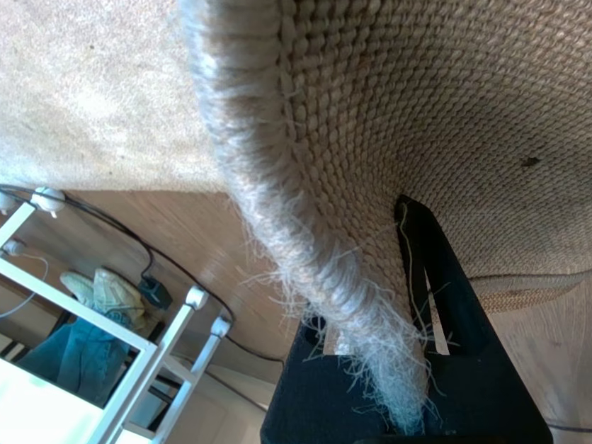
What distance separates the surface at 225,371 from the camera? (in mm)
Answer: Around 1865 millimetres.
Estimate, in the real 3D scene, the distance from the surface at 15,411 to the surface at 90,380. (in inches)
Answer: Around 9.2 inches.
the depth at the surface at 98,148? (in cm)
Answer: Around 65.0 centimetres.
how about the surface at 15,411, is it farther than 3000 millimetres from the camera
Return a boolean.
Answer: False
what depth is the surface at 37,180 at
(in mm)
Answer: Around 875 millimetres.
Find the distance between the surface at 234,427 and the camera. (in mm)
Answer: Around 2212 millimetres.
